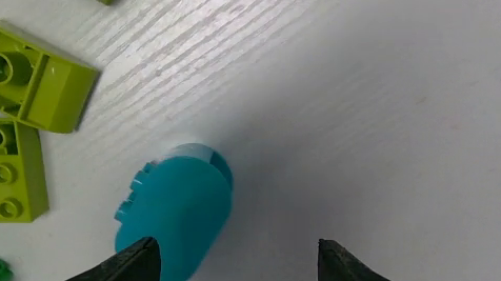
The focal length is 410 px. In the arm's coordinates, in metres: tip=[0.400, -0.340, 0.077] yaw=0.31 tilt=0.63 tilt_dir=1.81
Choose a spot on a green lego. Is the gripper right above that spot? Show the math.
Green lego: at (8, 71)
Where the gripper would land: (236, 205)
Offset right in the picture ≈ -0.095 m
Offset up in the picture ≈ 0.064 m
Picture right, in the arm's axes = (cos(yaw), sin(yaw)) = (cos(0.31), sin(0.31)) = (0.952, 0.305)
Picture up, in the arm's axes = (-sin(yaw), cos(yaw)) = (-0.305, 0.952)
Move = offset right * picture right + offset up * picture up = -0.095 * (0.952, 0.305) + 0.064 * (-0.305, 0.952) = (-0.110, 0.032) m
Goal = tip + move = (0.400, -0.340) + (-0.110, 0.032) = (0.290, -0.308) m
Distance to move = sqrt((-0.110)^2 + 0.032^2) = 0.115 m
Lined up (within 0.02 m)? 0.115 >= 0.02, so no
